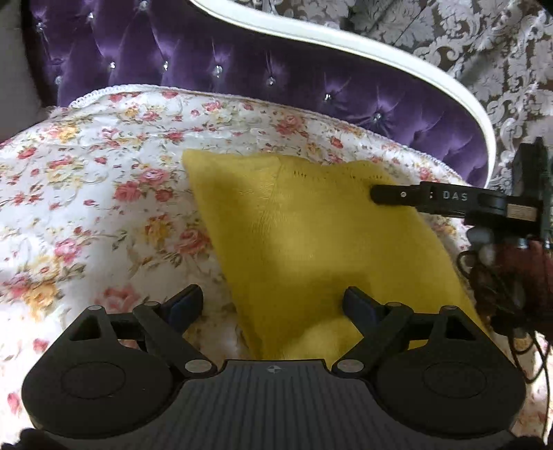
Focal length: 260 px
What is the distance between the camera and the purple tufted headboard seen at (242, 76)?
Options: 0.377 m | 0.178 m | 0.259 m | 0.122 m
0.377 m
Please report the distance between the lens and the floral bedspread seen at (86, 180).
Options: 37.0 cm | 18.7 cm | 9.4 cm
18.7 cm
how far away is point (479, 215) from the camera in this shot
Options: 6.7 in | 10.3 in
6.7 in
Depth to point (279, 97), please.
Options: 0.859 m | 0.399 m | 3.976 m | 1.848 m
0.399 m
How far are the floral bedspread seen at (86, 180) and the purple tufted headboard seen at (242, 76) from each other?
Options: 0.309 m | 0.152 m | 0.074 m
0.309 m
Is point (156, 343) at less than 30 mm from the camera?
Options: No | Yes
No
